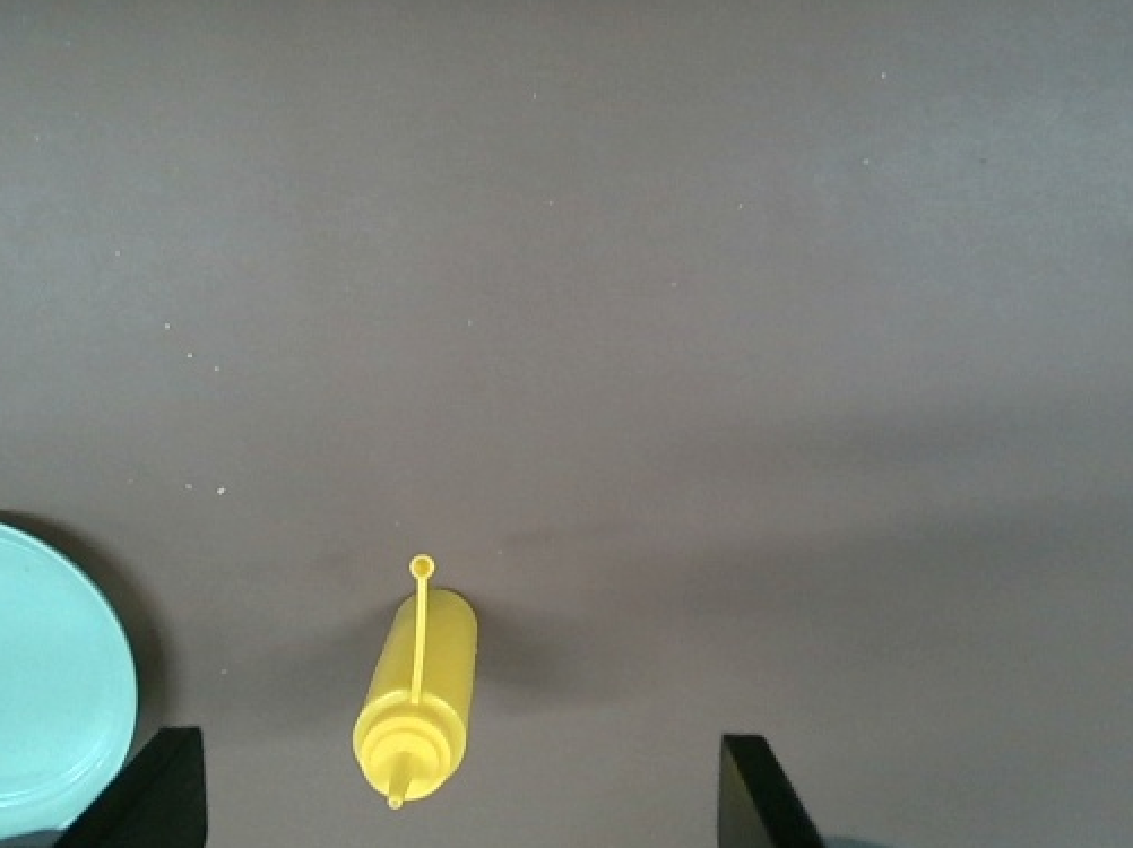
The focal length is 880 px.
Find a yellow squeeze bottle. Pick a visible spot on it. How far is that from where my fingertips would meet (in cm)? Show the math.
Where the fingertips would meet: pixel (470, 749), depth ≈ 16.4 cm
Yellow squeeze bottle: pixel (410, 738), depth ≈ 35.3 cm
Ahead = object depth - fingertip depth = 35.3 - 16.4 = 18.9 cm
Right of the fingertips ≈ -3.7 cm
Down from the fingertips ≈ 6.4 cm
Straight-line distance = √(ahead² + right² + down²) = √(18.9² + (-3.7)² + 6.4²) = 20.3 cm
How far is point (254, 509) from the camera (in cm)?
49.3
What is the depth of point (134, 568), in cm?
49.6
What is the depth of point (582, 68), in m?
0.464
